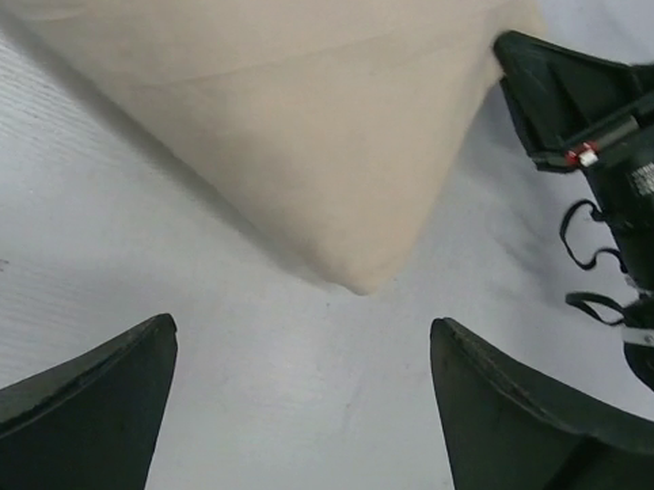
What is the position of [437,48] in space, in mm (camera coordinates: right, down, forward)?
(65, -115, 315)

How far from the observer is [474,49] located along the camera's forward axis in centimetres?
32.9

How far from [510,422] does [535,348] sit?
44.6cm

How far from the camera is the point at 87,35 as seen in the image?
0.243 m

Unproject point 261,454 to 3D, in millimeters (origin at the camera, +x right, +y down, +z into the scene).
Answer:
(-44, 138, 347)

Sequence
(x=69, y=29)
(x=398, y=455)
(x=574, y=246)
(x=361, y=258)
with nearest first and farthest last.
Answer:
(x=69, y=29), (x=361, y=258), (x=398, y=455), (x=574, y=246)

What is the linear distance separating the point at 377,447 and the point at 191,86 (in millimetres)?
293

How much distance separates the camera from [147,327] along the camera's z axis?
130mm

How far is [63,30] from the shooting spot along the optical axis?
23.9 cm

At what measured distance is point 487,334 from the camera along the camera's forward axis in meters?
0.452

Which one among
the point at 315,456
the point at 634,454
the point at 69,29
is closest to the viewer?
the point at 634,454

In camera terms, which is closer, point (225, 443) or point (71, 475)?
point (71, 475)

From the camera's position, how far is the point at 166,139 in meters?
0.273

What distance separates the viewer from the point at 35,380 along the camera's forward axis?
9.5 cm

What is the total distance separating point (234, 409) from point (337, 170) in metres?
0.161

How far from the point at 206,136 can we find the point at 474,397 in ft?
0.686

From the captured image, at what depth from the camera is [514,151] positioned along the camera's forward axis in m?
0.428

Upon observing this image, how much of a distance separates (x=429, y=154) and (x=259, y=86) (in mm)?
114

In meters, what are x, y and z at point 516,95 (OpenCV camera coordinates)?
(0.122, -0.096, 0.348)

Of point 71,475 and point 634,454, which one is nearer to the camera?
point 634,454

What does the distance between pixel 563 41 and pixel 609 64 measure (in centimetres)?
12.7

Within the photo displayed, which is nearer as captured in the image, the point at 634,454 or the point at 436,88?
the point at 634,454

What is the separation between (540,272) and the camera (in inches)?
18.80
